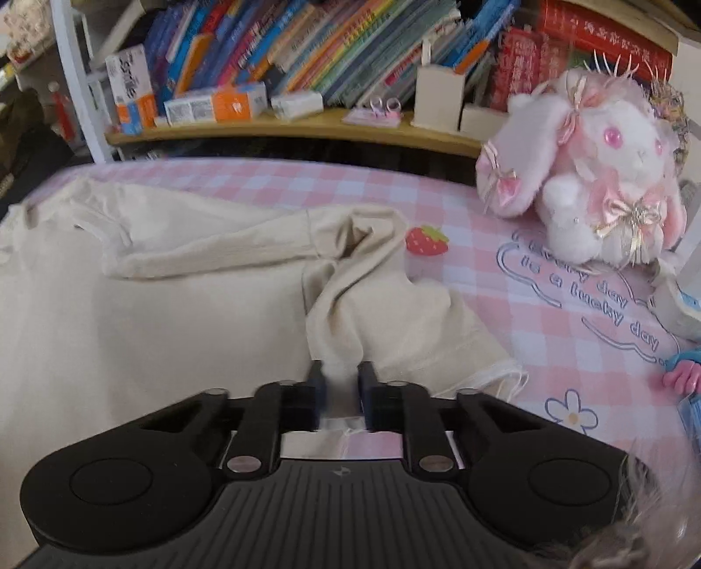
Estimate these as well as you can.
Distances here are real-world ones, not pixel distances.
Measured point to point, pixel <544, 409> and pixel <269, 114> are 17.2 inches apart.
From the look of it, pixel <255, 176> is 13.3 inches from the camera.
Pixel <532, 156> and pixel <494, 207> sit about 2.5 inches from each other.
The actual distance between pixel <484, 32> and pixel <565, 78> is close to 4.7 inches.
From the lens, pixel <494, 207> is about 10.8 inches away.
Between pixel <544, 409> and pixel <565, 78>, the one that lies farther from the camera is pixel <565, 78>.
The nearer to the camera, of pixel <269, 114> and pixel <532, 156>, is pixel <532, 156>.
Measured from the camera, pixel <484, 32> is 10.1 inches away.
